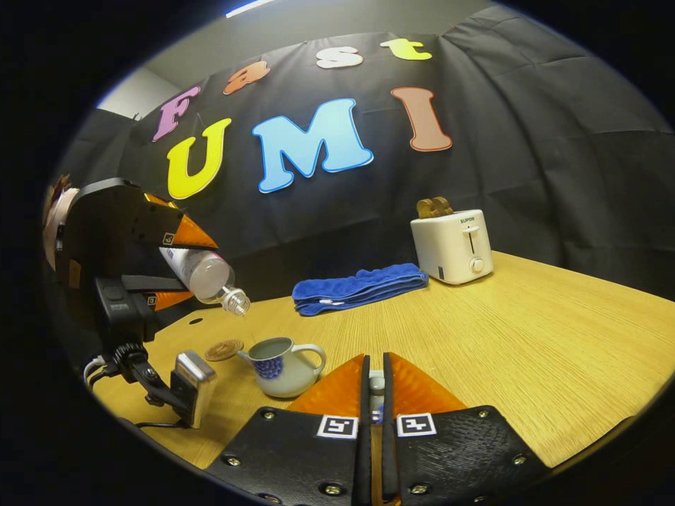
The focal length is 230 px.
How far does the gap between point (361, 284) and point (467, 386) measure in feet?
1.333

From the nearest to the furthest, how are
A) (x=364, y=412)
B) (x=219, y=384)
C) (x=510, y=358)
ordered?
(x=364, y=412) < (x=510, y=358) < (x=219, y=384)

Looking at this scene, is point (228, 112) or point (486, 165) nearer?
point (486, 165)

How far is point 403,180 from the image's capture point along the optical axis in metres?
0.649

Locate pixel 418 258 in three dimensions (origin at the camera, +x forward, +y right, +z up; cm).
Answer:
(68.3, 25.6, -2.1)

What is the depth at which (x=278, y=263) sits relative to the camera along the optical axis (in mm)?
719

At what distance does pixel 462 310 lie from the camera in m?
0.309

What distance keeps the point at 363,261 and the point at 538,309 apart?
526mm

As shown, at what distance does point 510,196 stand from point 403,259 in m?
0.441

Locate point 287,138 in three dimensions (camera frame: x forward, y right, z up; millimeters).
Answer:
(659, -183, 434)

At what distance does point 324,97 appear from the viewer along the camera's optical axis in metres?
0.634

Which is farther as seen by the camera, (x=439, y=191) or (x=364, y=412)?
(x=439, y=191)

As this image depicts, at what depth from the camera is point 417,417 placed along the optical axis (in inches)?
2.26

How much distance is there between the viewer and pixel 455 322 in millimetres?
281

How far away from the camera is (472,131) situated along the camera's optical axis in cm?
58.4

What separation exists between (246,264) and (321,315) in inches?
15.31

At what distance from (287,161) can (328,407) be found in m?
0.738

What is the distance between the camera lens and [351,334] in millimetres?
347

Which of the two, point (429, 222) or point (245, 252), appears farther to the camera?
point (245, 252)

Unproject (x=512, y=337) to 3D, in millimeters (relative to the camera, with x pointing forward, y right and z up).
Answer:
(188, 203, -115)

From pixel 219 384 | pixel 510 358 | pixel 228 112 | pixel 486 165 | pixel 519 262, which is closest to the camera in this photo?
pixel 510 358

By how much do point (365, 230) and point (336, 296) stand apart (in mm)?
259

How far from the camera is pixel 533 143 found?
1.377 feet
